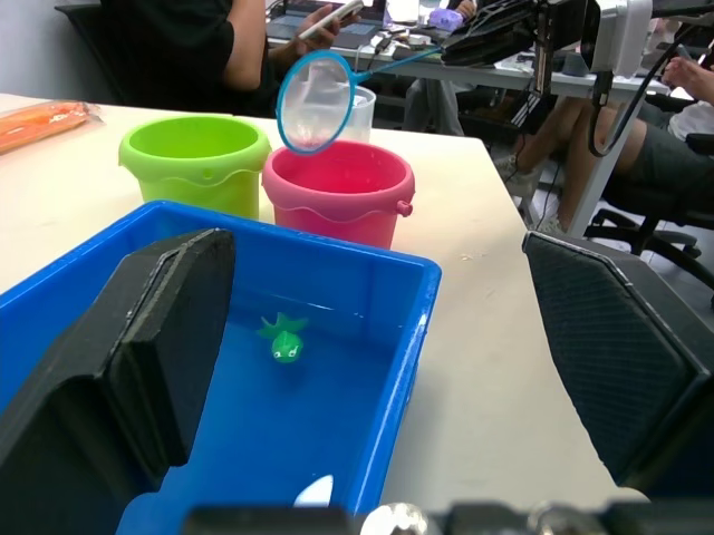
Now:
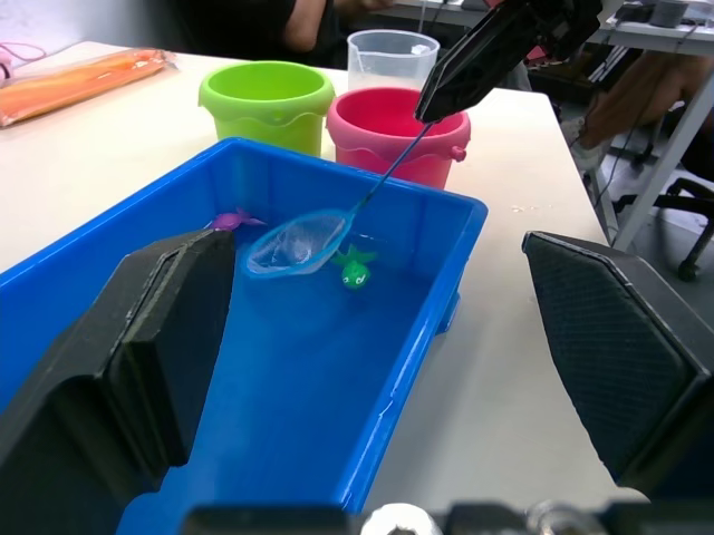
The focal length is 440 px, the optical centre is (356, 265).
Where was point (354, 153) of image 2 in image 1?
[293, 213]
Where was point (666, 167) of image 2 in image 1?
[592, 199]
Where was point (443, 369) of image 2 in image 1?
[406, 450]
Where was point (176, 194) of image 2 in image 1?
[89, 270]
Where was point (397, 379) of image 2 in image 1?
[359, 495]
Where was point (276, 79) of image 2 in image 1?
[206, 134]
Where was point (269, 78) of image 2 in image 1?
[199, 133]
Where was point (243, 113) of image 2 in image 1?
[169, 172]
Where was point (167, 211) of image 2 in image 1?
[79, 290]
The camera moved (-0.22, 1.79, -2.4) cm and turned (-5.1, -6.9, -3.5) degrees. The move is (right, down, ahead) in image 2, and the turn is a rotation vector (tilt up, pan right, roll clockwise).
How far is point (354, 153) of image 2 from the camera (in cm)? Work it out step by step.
In image 1: (293, 213)
Lens distortion: small
With the camera's turn undone = (293, 213) rotated by (5.1, 6.9, 3.5) degrees = (350, 171)
Shift in y = 171 − 153 = 18 px
Pixels from centre = 171 − 265 = -94 px
Depth = (focal length × move down − pixels from centre × move ahead) / shift = (440 × 1.79 − (-94) × (-2.4)) / 18 = (787.6 − 225.6) / 18 = 562 / 18 = 31.2 cm
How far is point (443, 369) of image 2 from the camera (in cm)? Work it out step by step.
In image 1: (406, 450)
Lens distortion: small
With the camera's turn undone = (406, 450) rotated by (5.1, 6.9, 3.5) degrees = (448, 413)
Shift in y = 413 − 369 = 44 px
Pixels from centre = 413 − 265 = 148 px
Depth = (focal length × move down − pixels from centre × move ahead) / shift = (440 × 1.79 − 148 × (-2.4)) / 44 = (787.6 − (-355.2)) / 44 = 1142.8 / 44 = 26.0 cm
